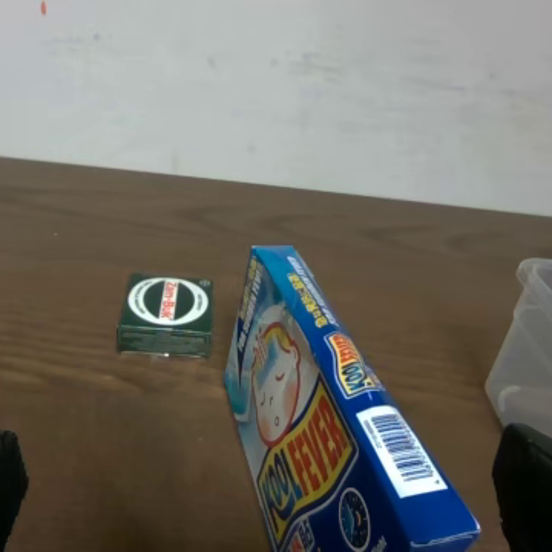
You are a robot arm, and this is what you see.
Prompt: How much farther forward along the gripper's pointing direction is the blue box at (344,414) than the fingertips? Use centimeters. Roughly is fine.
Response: ~7 cm

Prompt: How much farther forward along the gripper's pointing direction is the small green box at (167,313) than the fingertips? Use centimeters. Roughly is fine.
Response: ~22 cm

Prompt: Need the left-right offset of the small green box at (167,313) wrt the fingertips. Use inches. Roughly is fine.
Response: 2 in left

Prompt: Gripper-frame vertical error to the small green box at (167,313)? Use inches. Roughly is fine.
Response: 4 in down

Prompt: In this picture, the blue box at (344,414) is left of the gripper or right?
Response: right

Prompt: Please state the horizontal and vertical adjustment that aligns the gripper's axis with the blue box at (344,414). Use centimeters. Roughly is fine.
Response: 4 cm right, 5 cm down

